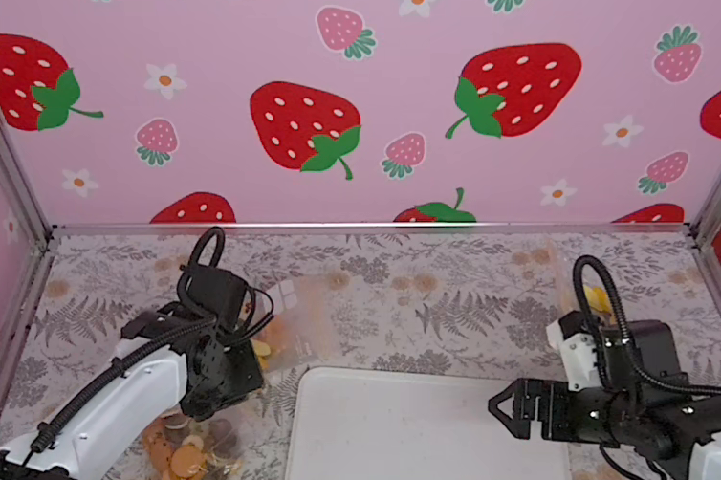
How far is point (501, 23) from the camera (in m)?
0.98
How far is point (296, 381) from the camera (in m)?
1.03
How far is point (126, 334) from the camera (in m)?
0.64
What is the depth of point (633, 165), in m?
1.18
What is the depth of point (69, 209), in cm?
123.8
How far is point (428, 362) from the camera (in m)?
1.07
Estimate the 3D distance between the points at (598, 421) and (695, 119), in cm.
63.4
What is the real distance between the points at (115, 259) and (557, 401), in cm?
78.3
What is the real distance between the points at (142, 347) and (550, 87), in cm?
76.3
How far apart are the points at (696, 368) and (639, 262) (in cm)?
22.3
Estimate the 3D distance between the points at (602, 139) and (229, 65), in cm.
60.9
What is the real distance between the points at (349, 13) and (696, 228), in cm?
75.2
